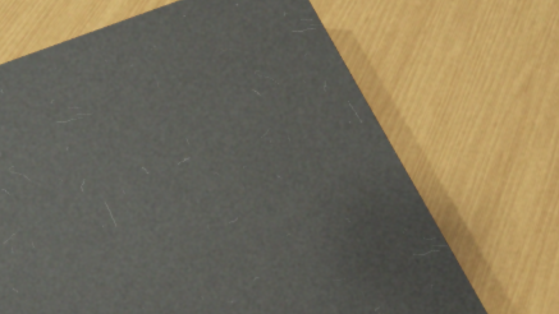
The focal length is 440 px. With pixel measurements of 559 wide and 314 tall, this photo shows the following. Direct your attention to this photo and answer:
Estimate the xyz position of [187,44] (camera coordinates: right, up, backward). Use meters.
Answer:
(-0.036, 0.043, -0.167)

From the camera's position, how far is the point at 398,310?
0.465 ft

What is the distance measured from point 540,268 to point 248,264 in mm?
134

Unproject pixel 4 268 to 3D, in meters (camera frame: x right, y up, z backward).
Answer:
(-0.090, -0.036, -0.135)

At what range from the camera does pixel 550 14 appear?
239mm

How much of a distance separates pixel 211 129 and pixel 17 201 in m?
0.071

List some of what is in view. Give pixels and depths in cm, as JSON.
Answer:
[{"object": "box", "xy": [155, 230], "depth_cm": 14.3}]

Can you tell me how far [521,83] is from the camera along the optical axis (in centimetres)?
22.4

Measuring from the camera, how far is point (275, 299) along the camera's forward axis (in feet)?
0.457

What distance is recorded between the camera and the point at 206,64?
165 millimetres

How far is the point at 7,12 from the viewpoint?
214 millimetres

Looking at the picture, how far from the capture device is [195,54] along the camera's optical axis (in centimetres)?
16.6

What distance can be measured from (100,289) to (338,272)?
78mm

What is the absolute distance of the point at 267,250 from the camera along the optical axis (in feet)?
0.473
